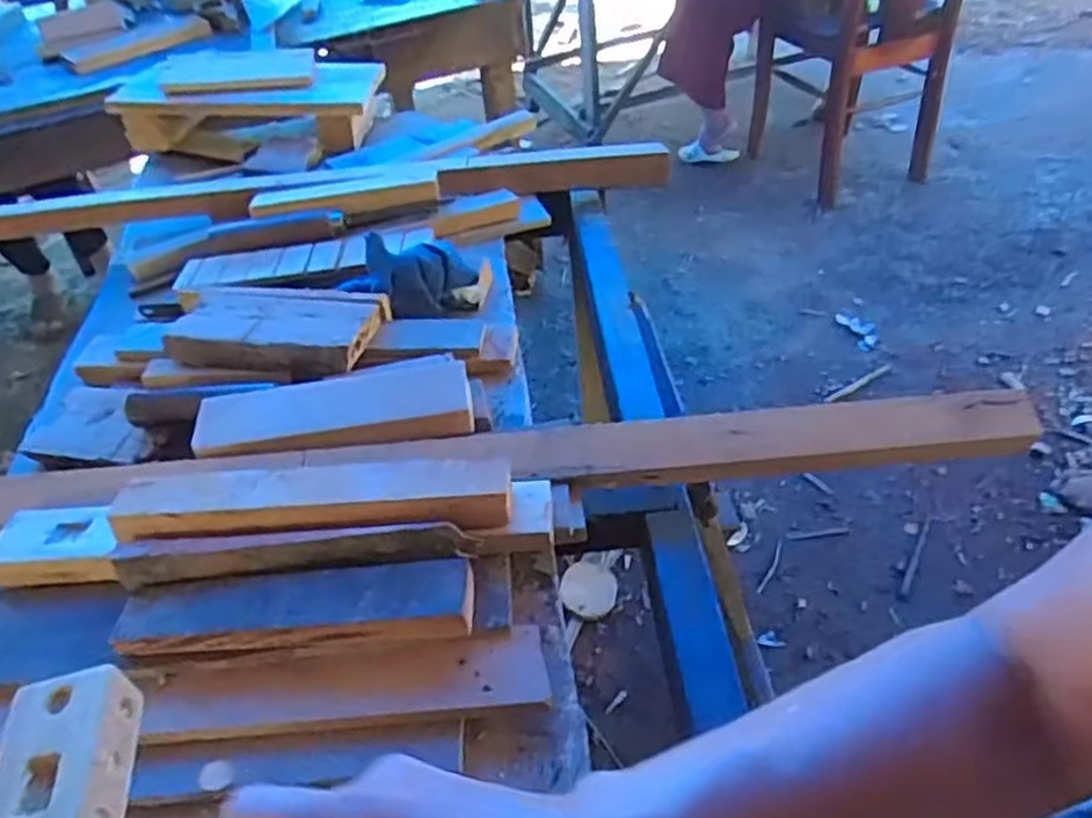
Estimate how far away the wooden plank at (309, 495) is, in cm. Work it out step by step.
Endpoints: (110, 506), (510, 493)
True size ≈ 24.6 cm
Size in pixels = sqrt((510 - 110)^2 + (506 - 493)^2) = 400 px
Focal length ≈ 800 px
Depth = focal length * true size / size in pixels = 800 * 24.6 / 400 = 49.2 cm
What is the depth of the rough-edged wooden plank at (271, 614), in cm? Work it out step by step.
Endpoints: (117, 621), (475, 595)
True size ≈ 20.6 cm
Size in pixels = sqrt((475 - 117)^2 + (621 - 595)^2) = 359 px
Depth = focal length * true size / size in pixels = 800 * 20.6 / 359 = 45.9 cm
